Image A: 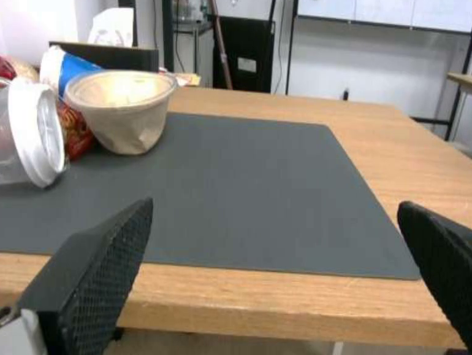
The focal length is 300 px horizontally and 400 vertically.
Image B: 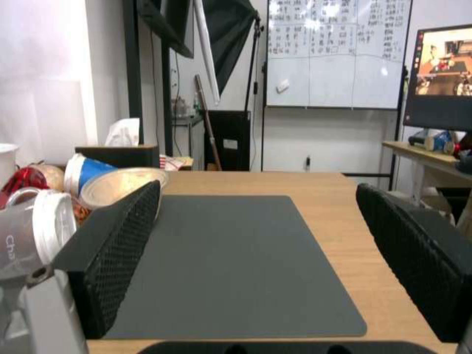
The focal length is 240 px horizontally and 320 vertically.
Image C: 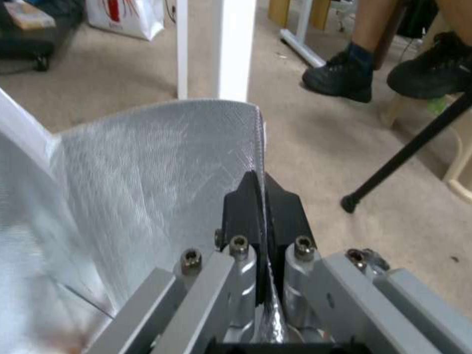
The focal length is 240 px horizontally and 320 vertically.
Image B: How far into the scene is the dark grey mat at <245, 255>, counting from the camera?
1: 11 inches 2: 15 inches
2
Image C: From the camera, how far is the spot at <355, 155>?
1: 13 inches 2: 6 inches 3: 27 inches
3
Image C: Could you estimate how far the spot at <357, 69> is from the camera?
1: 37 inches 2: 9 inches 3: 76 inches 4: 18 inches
1
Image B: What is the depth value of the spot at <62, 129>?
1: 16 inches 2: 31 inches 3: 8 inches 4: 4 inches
2
